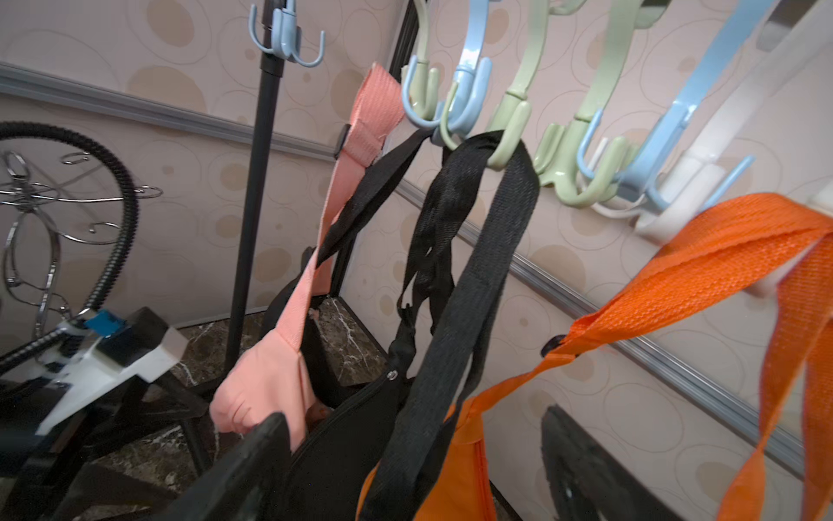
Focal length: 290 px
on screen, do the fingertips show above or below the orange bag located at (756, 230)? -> The fingertips appear below the orange bag located at (756, 230) in the photo.
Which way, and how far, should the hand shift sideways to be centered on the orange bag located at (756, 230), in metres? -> Roughly 0.138 m right.
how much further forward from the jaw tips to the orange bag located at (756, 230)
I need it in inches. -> Around 1.9 in forward.
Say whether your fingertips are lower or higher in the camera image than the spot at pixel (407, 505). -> The fingertips are higher in the camera image.
